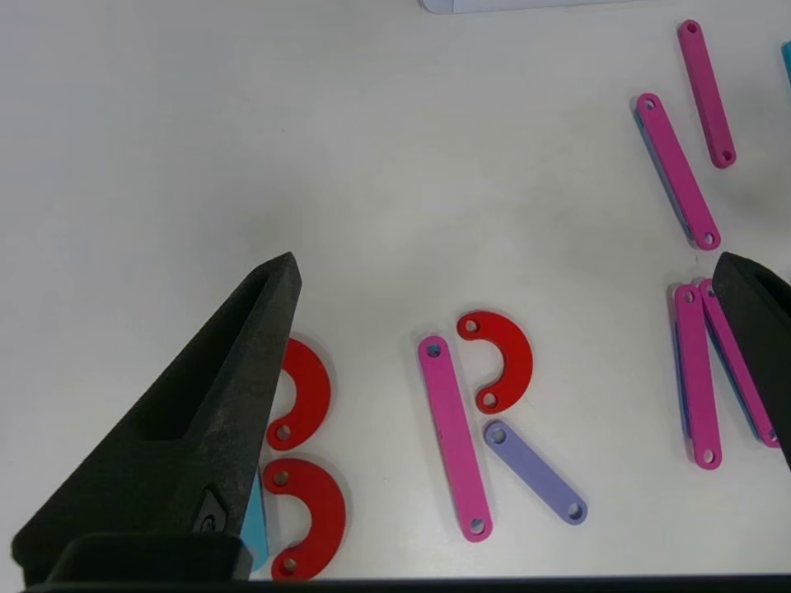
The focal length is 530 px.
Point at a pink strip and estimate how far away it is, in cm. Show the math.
Position in the image: (436, 361)
Opposite edges: (430, 337), (479, 541)
Size in the image = sqrt((479 - 430)^2 + (541 - 337)^2) = 210 px
Physical size ≈ 13.0 cm
Depth = focal length * physical size / size in the image = 530 * 13.0 / 210 = 32.8 cm
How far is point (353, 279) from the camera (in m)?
0.354
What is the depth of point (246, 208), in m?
0.351
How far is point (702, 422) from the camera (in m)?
0.368
